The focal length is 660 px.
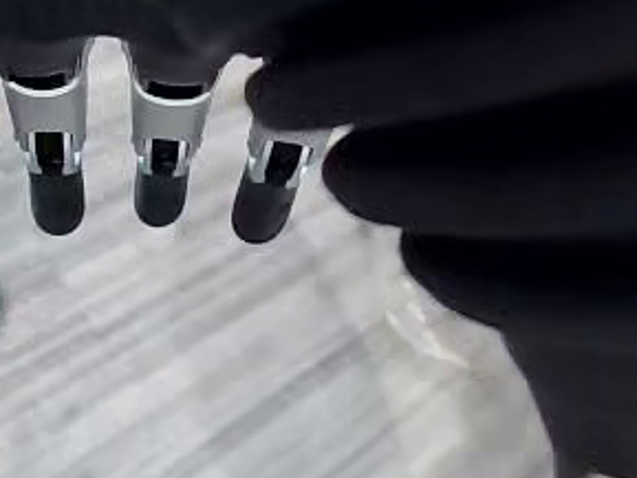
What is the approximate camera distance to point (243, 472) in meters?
0.611

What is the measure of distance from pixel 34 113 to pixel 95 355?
470 millimetres

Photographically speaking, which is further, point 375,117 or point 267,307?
point 267,307

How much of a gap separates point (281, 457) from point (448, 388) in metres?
0.221

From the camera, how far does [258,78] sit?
7.6 cm

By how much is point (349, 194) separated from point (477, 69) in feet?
0.102

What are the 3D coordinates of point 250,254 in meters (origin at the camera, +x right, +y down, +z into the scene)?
(-0.072, 0.017, 0.693)

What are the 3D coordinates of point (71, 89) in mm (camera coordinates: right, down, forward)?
(-58, -36, 153)

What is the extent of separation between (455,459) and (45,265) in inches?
18.69

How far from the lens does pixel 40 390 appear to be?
54.2 cm

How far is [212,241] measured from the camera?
677 millimetres

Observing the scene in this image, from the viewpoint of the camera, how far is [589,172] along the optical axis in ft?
0.208

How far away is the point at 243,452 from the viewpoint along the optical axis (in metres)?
0.618

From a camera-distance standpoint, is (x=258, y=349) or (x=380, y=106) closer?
(x=380, y=106)

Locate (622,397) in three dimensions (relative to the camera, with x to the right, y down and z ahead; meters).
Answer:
(0.045, 0.024, 0.108)

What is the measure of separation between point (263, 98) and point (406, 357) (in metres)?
0.693

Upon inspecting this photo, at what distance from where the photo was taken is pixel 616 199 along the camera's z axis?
6.4 cm

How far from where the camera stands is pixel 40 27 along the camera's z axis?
0.246ft

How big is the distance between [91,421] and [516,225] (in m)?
0.556

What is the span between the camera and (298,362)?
0.679m
